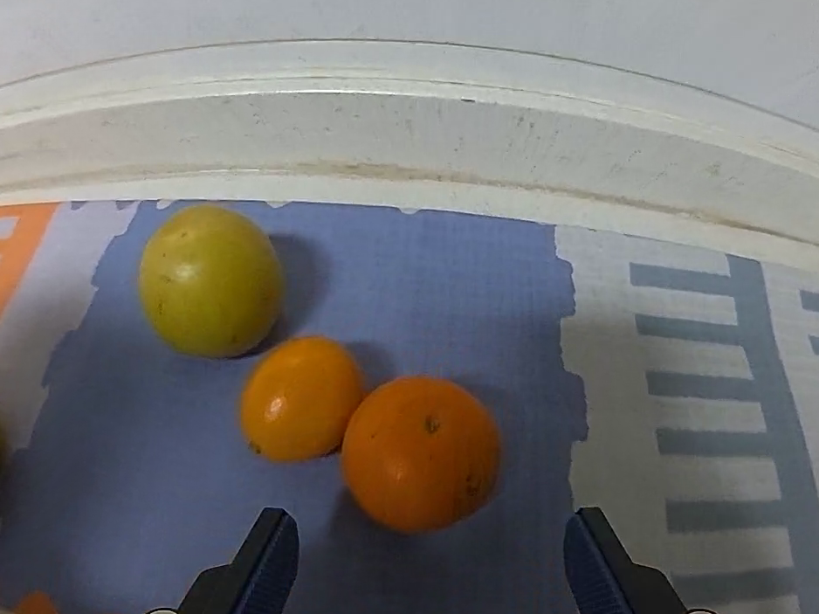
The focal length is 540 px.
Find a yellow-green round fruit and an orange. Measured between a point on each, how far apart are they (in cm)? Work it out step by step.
Yellow-green round fruit: pixel (211, 281), depth ~ 14.6 cm
Orange: pixel (420, 458), depth ~ 12.6 cm
Gap in the image plane ~ 7.7 cm
Depth gap = 14.6 - 12.6 = 2.0 cm
Straight-line distance = sqrt(gap in the image plane**2 + depth gap**2) = sqrt(7.7**2 + 2.0**2) = 8.0 cm
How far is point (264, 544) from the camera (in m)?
0.098
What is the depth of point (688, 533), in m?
0.149
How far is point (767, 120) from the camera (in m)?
0.203
